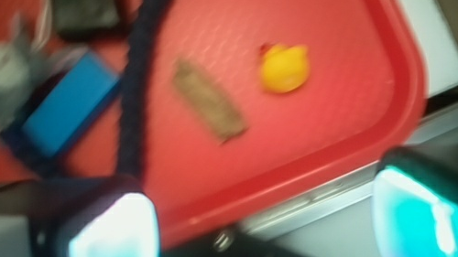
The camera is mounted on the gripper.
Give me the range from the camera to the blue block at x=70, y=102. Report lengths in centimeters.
~19.5 cm.

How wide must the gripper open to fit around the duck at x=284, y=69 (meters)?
~0.036 m.

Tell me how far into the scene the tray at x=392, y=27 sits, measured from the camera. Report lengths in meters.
~0.220 m.

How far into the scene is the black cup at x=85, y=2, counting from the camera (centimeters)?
~19.5 cm.

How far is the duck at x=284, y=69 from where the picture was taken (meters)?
~0.210 m.

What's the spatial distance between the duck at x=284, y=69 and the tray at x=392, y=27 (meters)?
~0.087 m.

